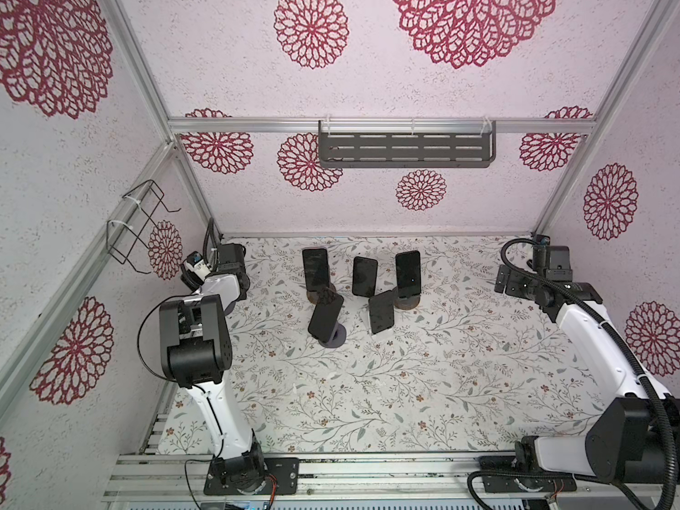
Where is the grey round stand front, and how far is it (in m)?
(338, 335), 0.984 m
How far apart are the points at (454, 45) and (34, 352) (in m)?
1.034
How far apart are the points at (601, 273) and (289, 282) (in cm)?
93.0
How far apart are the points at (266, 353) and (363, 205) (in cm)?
58.3
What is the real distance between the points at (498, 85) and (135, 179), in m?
0.949
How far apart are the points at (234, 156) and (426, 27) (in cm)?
63.5
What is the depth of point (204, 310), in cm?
55.1
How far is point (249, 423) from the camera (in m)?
0.832
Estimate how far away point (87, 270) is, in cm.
65.5
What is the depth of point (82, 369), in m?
0.685
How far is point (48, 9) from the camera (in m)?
0.606
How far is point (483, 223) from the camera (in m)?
1.264
